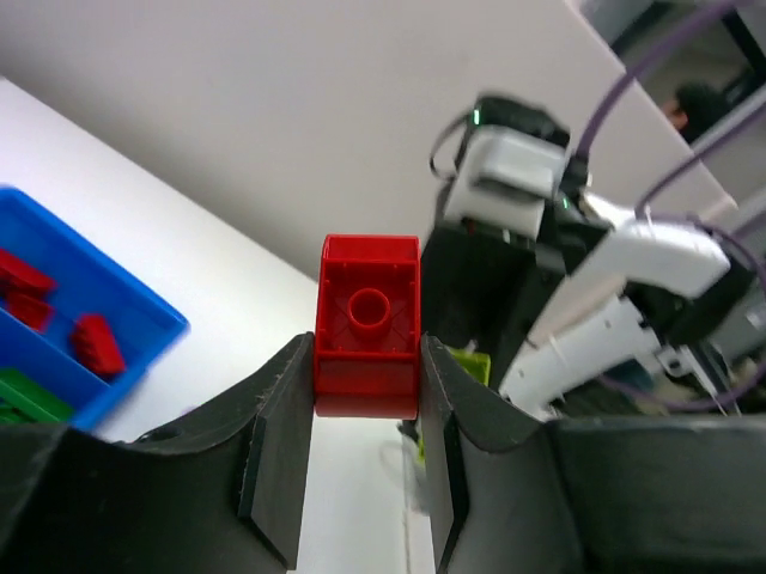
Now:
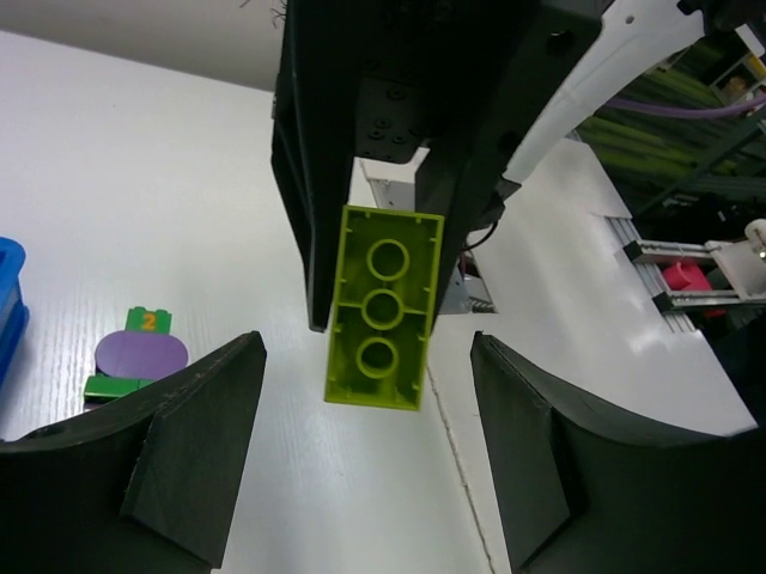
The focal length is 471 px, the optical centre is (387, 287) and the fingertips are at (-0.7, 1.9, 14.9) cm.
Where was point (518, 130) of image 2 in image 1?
[529, 318]
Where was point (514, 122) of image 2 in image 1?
[527, 313]
